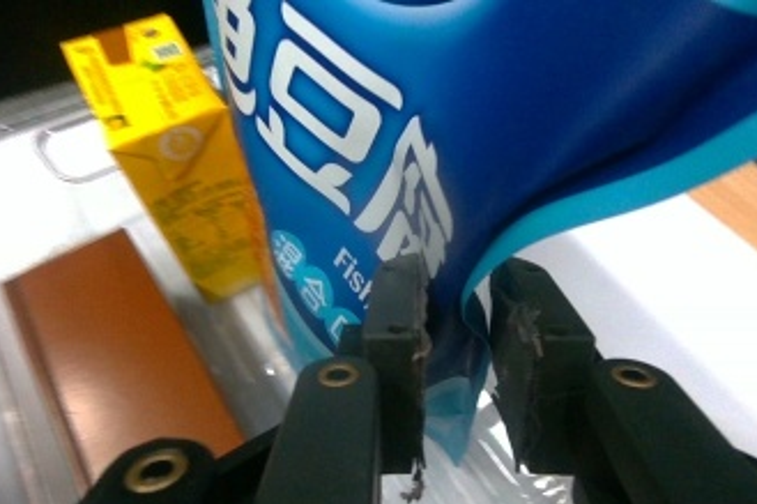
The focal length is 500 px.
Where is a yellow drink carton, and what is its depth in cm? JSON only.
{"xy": [155, 102], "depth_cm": 17.5}
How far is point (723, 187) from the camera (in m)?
0.34
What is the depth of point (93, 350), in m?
0.18
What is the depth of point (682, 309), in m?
0.27
